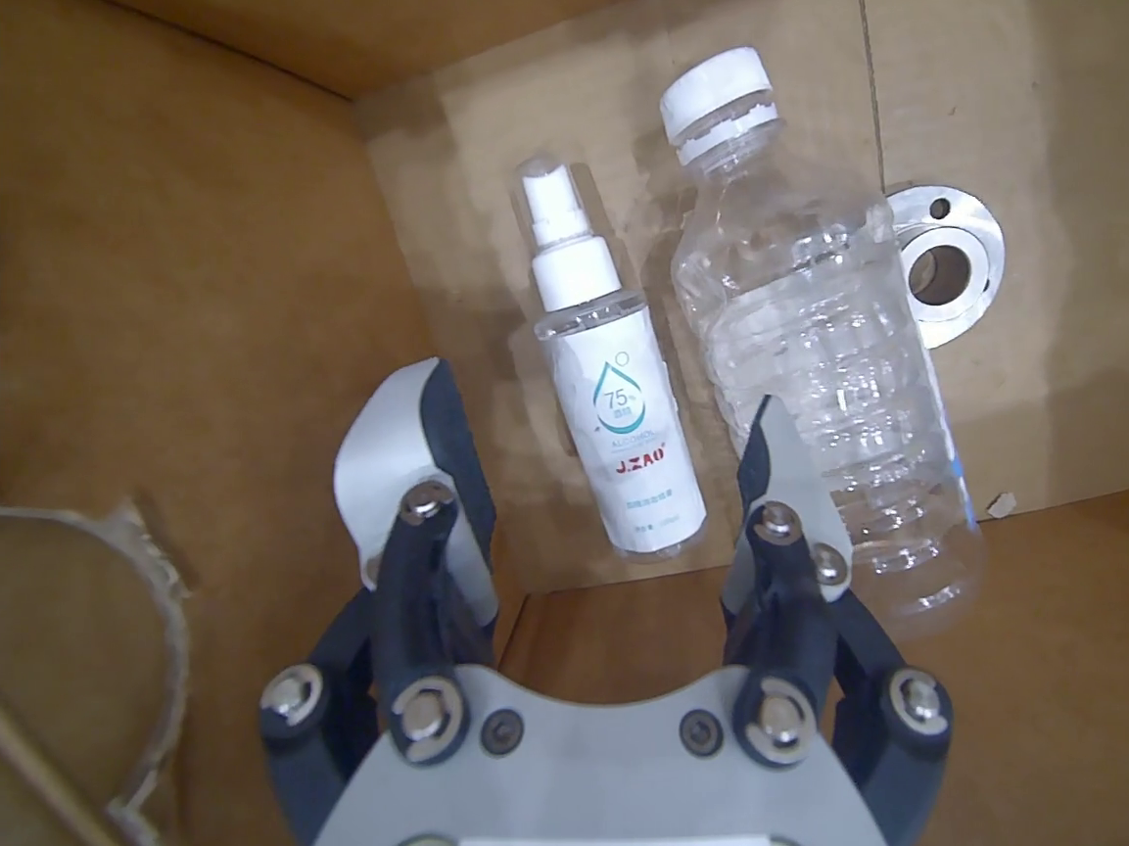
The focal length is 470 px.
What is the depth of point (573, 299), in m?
0.145
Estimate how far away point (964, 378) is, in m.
0.172
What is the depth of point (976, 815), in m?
0.103
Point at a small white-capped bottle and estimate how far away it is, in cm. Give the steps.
Location: (595, 334)
Edges: (552, 374), (655, 339)
Apparent size = sqrt((655 - 552)^2 + (374 - 339)^2) = 109 px
True size ≈ 3.5 cm
Distance from the camera = focal length * true size / apparent size = 470 * 3.5 / 109 = 15.1 cm
